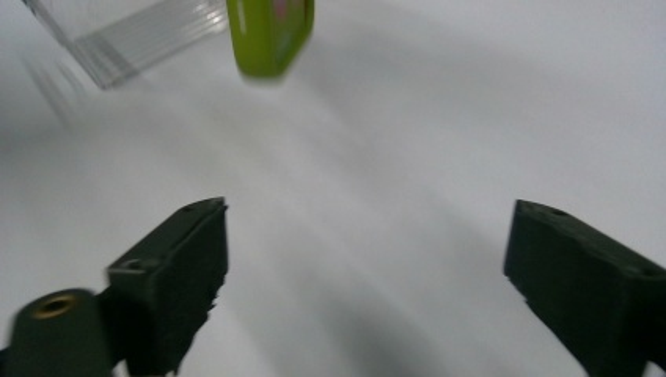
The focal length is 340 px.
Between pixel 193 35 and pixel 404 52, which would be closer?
pixel 404 52

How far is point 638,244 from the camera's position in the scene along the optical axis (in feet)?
0.488

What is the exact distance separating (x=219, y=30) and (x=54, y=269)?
216 millimetres

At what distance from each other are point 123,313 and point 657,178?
0.225 meters

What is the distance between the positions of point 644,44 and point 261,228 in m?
0.272

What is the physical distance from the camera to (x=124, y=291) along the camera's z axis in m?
0.060

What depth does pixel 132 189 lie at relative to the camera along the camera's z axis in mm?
200

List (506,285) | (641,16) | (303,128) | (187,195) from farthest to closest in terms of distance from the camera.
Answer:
(641,16), (303,128), (187,195), (506,285)

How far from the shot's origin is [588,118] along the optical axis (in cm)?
19.3

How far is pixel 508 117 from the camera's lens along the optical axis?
199 millimetres

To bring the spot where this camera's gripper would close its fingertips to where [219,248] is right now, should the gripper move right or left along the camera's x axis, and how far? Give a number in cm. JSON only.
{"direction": "left", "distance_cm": 3.7}

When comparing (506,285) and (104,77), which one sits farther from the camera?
(104,77)

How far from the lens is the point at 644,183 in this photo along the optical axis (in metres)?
0.166

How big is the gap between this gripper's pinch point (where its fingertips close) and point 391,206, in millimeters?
64

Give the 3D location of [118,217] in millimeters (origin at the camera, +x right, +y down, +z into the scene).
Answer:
(-119, 16, 189)

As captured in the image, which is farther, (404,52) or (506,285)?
(404,52)

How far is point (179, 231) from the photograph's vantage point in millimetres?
74

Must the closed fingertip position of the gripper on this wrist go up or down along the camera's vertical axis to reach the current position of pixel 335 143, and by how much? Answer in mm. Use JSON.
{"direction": "up", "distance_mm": 33}

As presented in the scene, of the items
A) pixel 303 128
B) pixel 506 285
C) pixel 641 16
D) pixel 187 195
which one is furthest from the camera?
pixel 641 16

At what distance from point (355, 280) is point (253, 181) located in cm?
8.1

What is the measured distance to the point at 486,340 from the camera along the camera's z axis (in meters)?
0.134

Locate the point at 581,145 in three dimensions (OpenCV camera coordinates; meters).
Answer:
(0.134, -0.023, 0.183)

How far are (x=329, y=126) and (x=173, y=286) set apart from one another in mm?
158

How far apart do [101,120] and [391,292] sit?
230 millimetres

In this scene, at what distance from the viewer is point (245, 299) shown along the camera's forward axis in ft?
0.507

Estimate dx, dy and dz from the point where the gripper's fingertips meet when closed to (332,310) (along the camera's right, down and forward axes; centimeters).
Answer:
(-0.9, 4.6, 3.5)

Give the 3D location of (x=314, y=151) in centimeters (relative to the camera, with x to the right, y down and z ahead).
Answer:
(-1.0, -2.1, 20.0)
